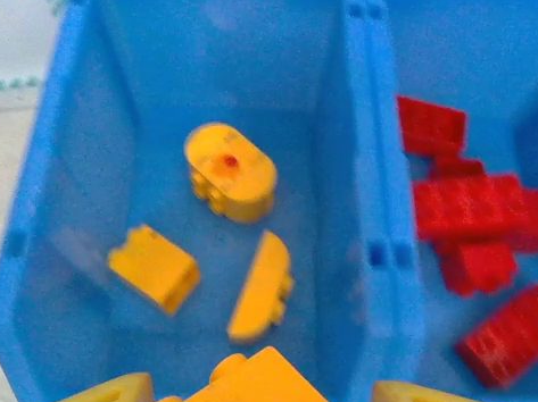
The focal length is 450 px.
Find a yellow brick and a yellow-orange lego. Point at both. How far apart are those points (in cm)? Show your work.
Yellow brick: pixel (150, 262), depth: about 24.9 cm
Yellow-orange lego: pixel (233, 175), depth: about 27.4 cm
Gap across the image: about 6.9 cm
Depth gap = 27.4 - 24.9 = 2.5 cm
Total distance = sqrt(gap across the image^2 + depth gap^2) = sqrt(6.9^2 + 2.5^2) = 7.3 cm
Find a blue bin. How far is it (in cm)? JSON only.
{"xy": [294, 53], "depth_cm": 27.2}
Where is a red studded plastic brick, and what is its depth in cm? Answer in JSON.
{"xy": [527, 328], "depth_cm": 25.7}
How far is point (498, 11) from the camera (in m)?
0.252
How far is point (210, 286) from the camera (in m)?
0.280
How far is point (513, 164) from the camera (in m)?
0.322
